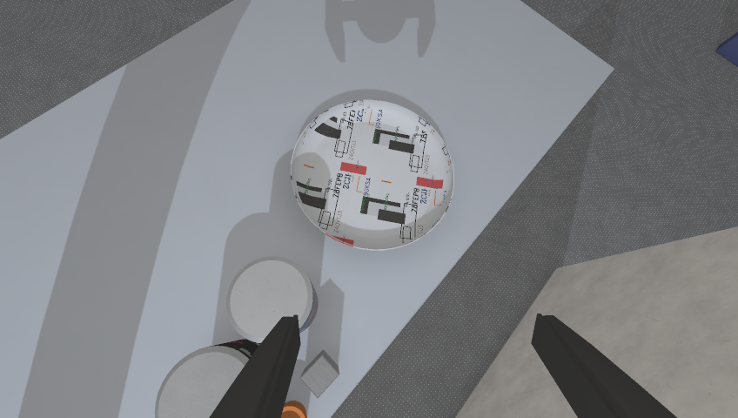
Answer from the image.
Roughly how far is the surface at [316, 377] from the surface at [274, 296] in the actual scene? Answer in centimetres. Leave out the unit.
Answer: 10
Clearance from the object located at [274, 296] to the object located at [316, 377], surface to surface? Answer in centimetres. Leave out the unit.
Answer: 3
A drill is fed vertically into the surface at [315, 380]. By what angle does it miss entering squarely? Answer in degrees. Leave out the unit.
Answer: 0
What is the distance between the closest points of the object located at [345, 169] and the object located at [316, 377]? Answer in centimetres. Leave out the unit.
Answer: 11
